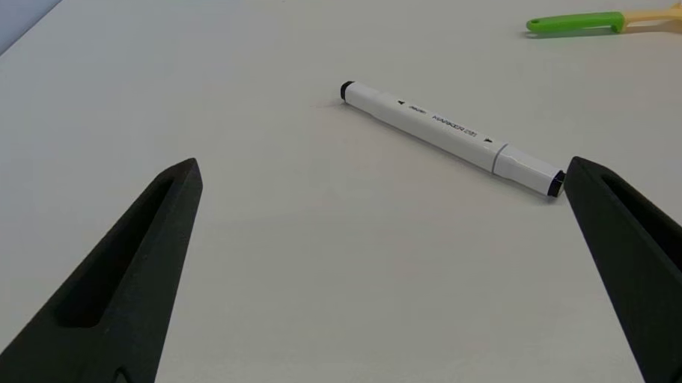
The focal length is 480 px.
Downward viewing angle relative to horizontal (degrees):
42
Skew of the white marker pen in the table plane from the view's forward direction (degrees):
45
